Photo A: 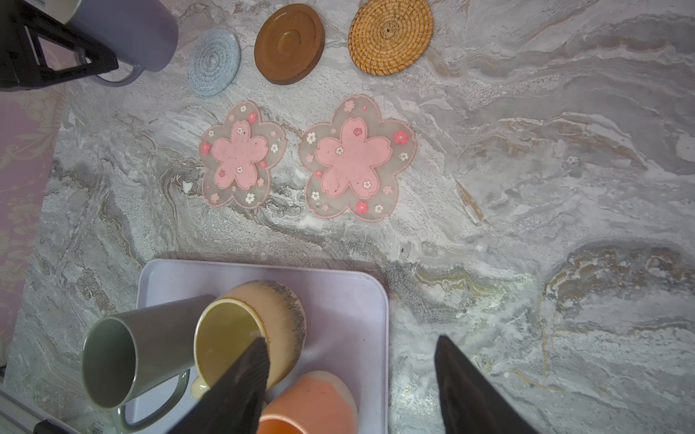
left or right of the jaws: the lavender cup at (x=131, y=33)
Left.
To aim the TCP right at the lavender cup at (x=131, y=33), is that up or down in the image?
Up.
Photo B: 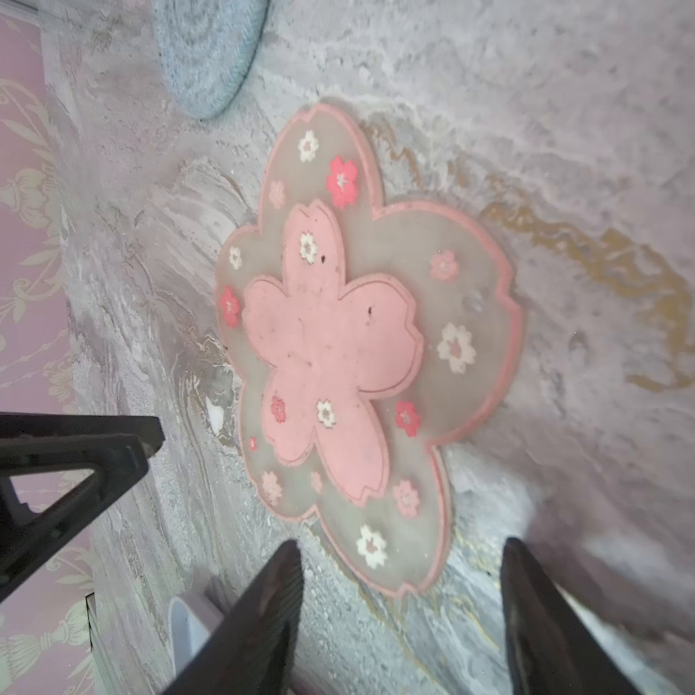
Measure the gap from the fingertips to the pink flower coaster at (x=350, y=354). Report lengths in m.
0.062 m.
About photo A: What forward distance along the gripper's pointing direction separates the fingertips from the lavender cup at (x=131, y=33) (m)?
0.259 m.
